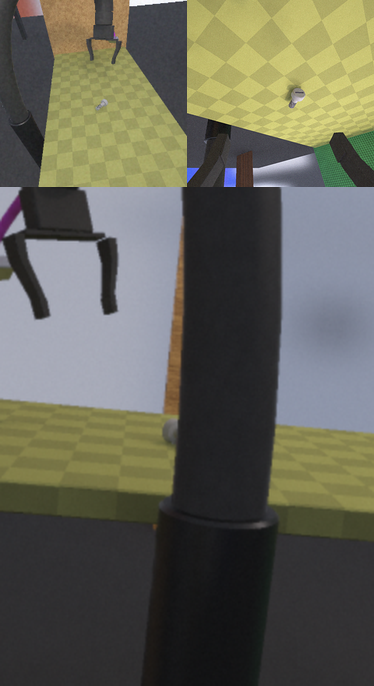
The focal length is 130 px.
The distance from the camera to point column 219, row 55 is 19.5cm.
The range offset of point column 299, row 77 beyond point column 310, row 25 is 8.5cm.
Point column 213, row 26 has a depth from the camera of 16.1cm.
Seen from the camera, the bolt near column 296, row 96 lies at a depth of 28.2cm.
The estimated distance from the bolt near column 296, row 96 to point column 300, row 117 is 17.7cm.
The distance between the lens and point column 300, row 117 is 43.9cm.
